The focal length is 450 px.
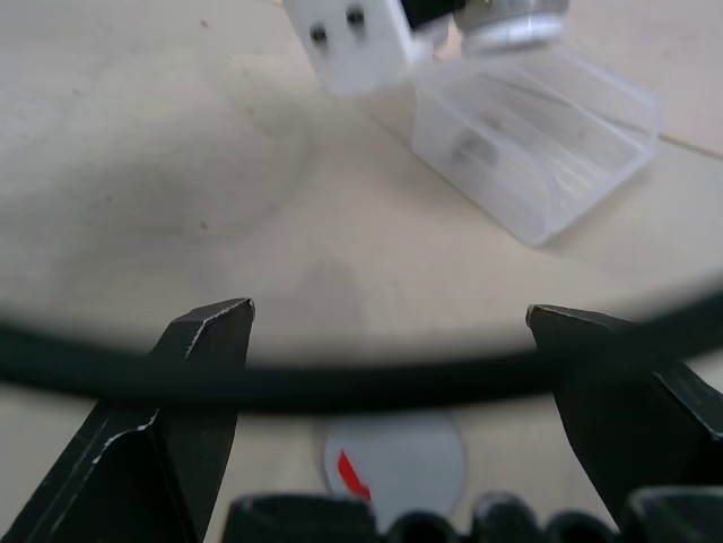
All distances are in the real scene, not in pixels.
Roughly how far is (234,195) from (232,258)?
0.04 m

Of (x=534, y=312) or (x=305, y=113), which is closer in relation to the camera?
(x=534, y=312)

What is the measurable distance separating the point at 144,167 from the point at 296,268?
0.333ft

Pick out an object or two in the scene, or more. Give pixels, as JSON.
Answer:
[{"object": "lid", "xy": [397, 467]}, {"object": "black cable", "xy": [338, 380]}]

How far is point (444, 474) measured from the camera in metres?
0.16

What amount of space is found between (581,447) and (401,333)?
0.367ft

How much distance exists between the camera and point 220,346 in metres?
0.08

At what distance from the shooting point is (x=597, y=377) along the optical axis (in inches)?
3.18

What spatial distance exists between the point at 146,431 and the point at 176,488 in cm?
1.1

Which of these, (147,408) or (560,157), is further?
(560,157)

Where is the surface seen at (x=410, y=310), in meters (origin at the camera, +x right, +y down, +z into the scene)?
(0.025, 0.017, 0.201)

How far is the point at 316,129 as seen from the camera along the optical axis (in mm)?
264

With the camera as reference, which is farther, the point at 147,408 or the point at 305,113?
the point at 305,113

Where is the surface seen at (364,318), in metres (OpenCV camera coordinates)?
(0.004, 0.021, 0.197)

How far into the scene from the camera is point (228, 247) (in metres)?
0.21

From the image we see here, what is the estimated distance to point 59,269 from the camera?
0.20m

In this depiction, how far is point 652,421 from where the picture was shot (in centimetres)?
6.6

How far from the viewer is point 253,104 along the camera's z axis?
0.27 metres
